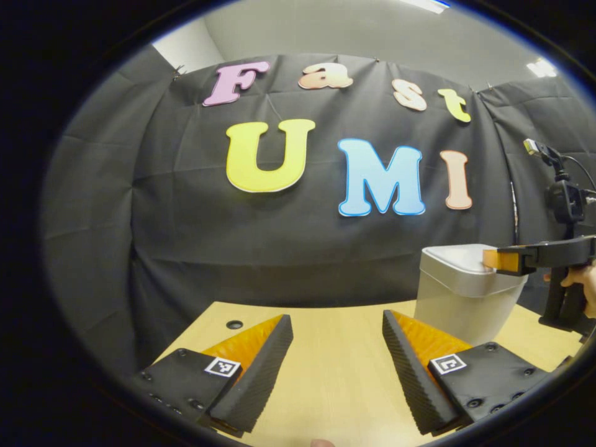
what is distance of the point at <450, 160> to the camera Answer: 66.5 cm or so.
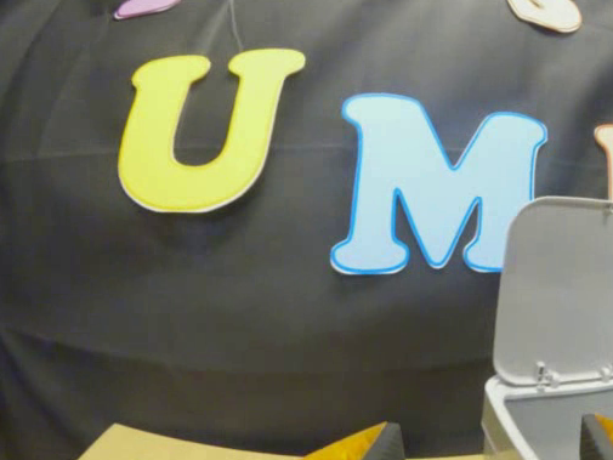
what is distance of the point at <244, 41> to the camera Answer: 66.3 cm or so.
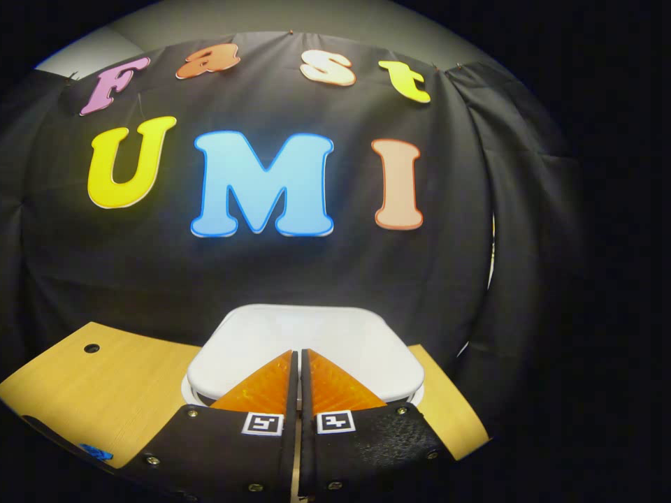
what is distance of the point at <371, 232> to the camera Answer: 58.8 cm or so.
